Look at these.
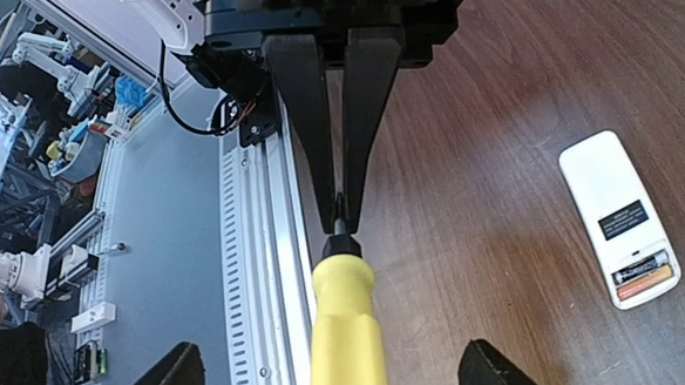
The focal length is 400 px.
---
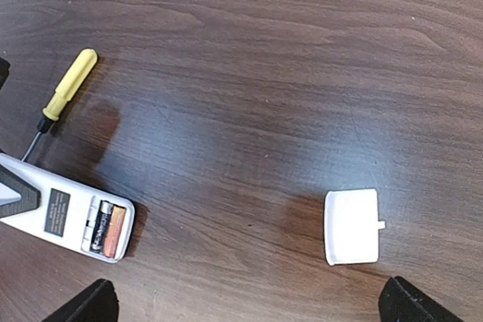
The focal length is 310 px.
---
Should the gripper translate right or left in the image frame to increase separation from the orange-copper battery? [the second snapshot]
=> right
